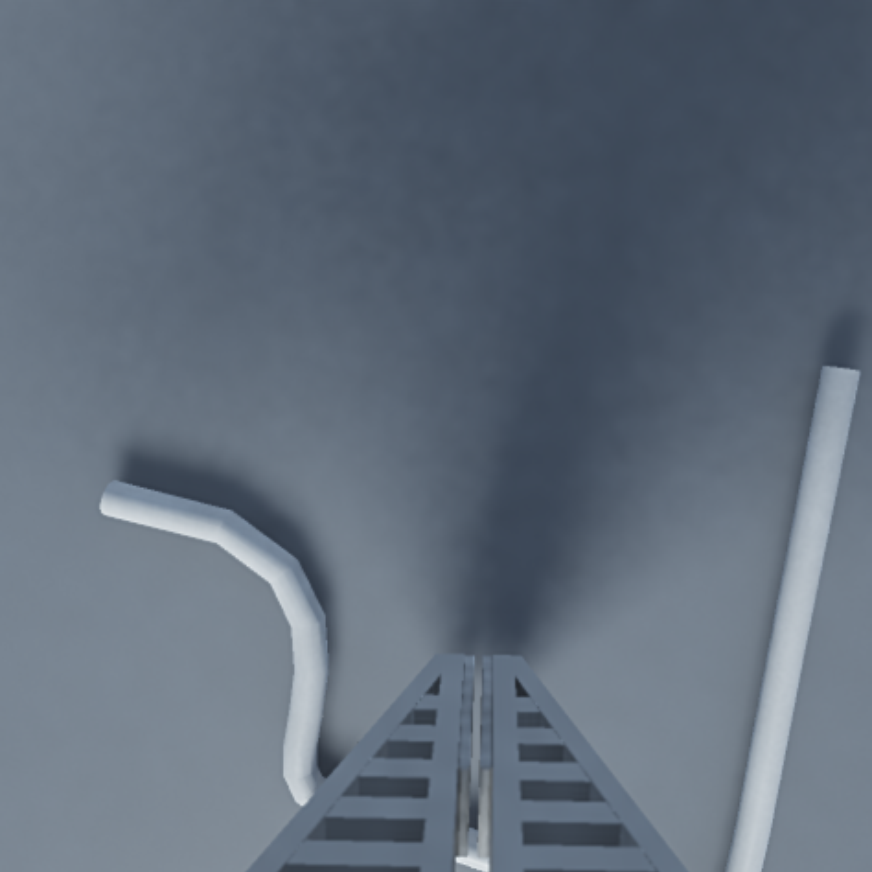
Lateral shift needed to align the end effector with the spot at pixel (400,249)?
Best guess: 0.010 m to the left.

Question for the scene: gripper goes 0.0073 m ahead in its facing direction — is the spot at pixel (400,249) still beyond it? Write 1 for yes and 0 for no.
1

